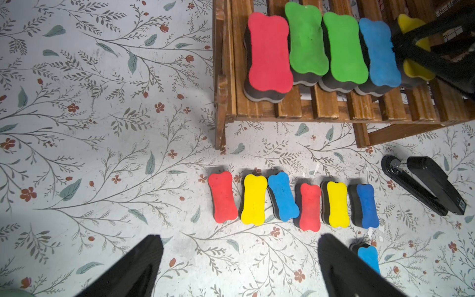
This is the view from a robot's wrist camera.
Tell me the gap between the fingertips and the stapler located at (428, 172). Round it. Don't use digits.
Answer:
fifteen inches
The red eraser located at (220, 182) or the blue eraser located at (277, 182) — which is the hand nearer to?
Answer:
the red eraser
